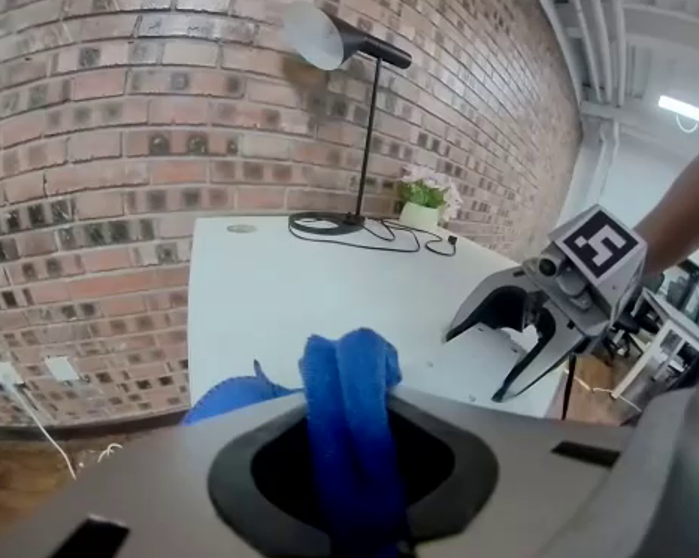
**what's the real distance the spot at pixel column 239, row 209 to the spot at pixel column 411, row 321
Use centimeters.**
They're about 45.1 centimeters apart.

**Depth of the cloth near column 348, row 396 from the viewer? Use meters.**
The camera is 0.077 meters from the cloth near column 348, row 396.

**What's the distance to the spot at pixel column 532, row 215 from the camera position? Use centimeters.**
The depth is 168.9 centimeters.

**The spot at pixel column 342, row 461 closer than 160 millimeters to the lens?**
Yes

